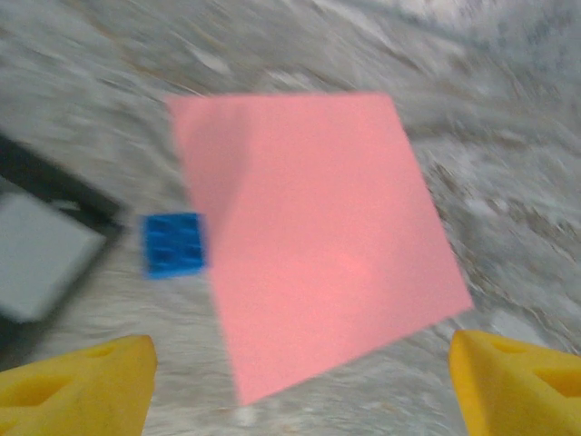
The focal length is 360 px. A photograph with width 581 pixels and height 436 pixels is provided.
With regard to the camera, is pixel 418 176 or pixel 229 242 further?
pixel 418 176

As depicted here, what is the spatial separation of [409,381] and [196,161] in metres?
0.205

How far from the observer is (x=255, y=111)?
0.857 feet

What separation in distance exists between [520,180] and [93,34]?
0.397 meters

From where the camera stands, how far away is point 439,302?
27.2 centimetres

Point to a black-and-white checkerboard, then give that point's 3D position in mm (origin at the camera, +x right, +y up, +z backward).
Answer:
[41,240], at (-106, -9, -148)

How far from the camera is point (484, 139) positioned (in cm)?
36.1

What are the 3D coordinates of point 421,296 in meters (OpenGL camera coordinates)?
(0.095, -0.059, -0.267)

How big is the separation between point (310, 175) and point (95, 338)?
0.167 m

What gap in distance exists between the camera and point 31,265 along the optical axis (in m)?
0.143

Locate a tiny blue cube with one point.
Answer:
(174, 243)

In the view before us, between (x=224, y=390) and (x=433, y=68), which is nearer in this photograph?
(x=224, y=390)

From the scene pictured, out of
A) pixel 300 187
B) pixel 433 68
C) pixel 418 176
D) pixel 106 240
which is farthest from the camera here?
pixel 433 68

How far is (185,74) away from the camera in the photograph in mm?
248

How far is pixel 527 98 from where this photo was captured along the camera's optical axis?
42.2 centimetres

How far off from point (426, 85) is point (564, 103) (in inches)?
9.45

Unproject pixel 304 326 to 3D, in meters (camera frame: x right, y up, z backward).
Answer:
(0.006, -0.068, -0.224)

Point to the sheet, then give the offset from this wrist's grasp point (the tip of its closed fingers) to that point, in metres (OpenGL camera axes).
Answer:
(313, 236), offset (0.012, 0.023, -0.154)

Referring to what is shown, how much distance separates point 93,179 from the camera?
0.662 feet

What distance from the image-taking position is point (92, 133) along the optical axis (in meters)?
0.210
